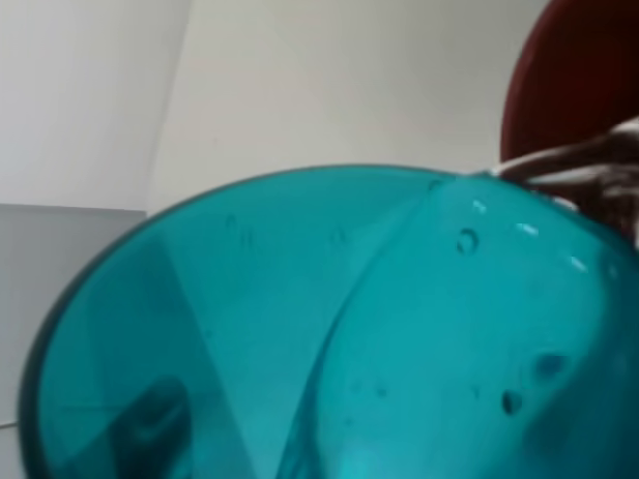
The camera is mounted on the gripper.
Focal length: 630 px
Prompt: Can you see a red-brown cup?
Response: Yes.

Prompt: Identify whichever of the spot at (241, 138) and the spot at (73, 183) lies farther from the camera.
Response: The spot at (73, 183).

